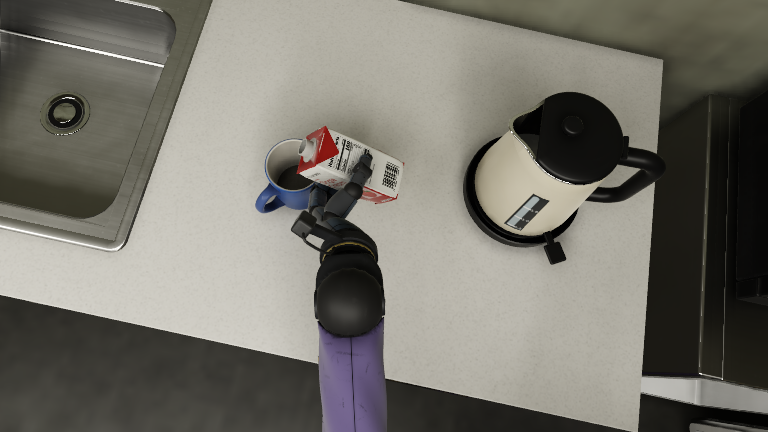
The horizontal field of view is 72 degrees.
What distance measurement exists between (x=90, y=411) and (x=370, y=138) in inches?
50.79

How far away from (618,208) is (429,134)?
12.76 inches

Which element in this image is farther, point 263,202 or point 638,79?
point 638,79

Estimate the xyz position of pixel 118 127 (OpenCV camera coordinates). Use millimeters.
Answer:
(-503, -168, 1001)

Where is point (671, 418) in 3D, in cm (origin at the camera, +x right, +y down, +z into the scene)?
(89.8, 63.2, 164.8)

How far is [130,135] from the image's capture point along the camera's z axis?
1.00 m

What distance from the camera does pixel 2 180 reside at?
3.145 ft

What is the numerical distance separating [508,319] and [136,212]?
22.68 inches

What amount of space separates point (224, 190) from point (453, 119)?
1.252 ft

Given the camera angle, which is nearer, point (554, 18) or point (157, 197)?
point (157, 197)

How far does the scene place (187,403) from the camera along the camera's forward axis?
156.4 centimetres

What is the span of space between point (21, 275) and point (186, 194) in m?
0.25

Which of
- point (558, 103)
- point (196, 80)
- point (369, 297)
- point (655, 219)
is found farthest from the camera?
point (655, 219)

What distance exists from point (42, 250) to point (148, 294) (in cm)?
16.9

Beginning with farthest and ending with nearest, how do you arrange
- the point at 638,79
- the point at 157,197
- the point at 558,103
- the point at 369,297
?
the point at 638,79 → the point at 157,197 → the point at 558,103 → the point at 369,297

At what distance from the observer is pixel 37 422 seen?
1524mm

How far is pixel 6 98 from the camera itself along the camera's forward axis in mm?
1001

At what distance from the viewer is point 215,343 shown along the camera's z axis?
5.299 feet

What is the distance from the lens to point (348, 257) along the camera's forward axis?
1.857 ft

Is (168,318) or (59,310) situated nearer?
(168,318)

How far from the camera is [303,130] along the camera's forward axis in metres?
0.84

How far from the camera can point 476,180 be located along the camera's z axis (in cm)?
79.6

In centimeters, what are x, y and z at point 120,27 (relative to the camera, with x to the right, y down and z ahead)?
(-47.6, -34.0, 95.3)
